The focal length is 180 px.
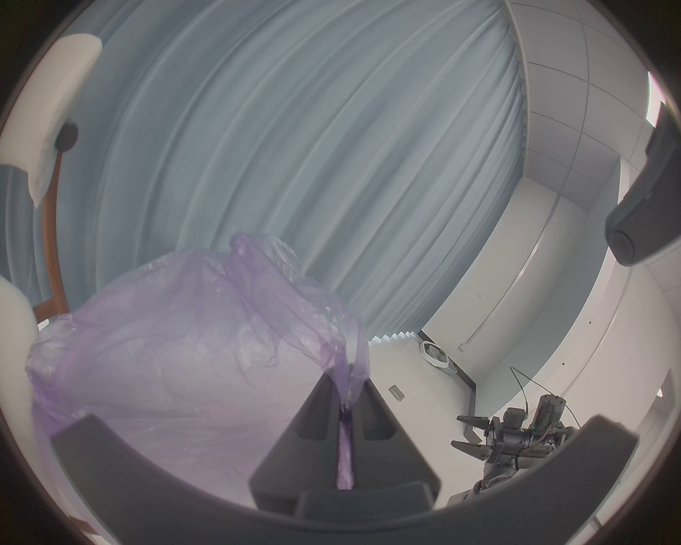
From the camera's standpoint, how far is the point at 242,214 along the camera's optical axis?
458mm

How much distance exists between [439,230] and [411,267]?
299mm

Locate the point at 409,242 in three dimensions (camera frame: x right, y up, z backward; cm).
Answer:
(37.1, 16.8, -94.7)

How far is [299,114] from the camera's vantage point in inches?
14.98

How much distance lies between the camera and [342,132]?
1.506 feet

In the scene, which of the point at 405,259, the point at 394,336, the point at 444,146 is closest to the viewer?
the point at 444,146

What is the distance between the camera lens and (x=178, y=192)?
0.311 meters

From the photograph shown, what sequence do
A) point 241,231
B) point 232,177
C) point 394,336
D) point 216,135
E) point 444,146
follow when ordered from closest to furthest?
point 216,135, point 232,177, point 241,231, point 444,146, point 394,336

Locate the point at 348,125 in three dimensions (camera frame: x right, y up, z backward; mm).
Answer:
(23, 433, -451)

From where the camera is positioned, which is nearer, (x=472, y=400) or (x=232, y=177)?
(x=232, y=177)

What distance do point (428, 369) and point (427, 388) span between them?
32.9cm

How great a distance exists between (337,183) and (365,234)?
240 millimetres

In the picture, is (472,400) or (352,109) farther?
(472,400)

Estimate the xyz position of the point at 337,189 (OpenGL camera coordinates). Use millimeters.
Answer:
(-7, 259, -539)

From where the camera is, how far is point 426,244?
3.470 ft

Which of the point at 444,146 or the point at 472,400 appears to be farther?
the point at 472,400

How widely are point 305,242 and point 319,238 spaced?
4.9cm

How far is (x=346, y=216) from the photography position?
679 mm

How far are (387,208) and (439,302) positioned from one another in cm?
177.5

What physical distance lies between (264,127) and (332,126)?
17.5 centimetres

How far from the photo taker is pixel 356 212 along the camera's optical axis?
677mm

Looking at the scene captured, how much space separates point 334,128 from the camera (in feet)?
1.370

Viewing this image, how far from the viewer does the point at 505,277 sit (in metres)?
1.755
